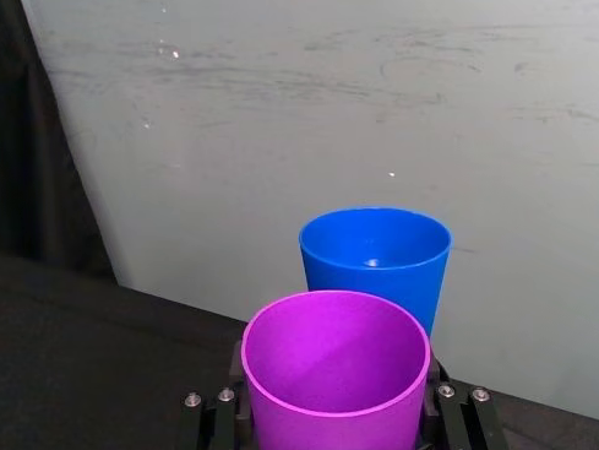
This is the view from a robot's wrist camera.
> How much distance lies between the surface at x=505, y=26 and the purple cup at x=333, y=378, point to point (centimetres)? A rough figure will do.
I'd say 43 centimetres.
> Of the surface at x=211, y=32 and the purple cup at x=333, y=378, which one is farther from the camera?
the surface at x=211, y=32
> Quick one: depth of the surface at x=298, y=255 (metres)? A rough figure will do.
0.74 metres.
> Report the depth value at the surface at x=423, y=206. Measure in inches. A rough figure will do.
It's 24 inches away.
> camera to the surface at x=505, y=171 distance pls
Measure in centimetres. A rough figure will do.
About 53 centimetres.
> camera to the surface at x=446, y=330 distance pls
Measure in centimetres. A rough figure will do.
Roughly 67 centimetres.
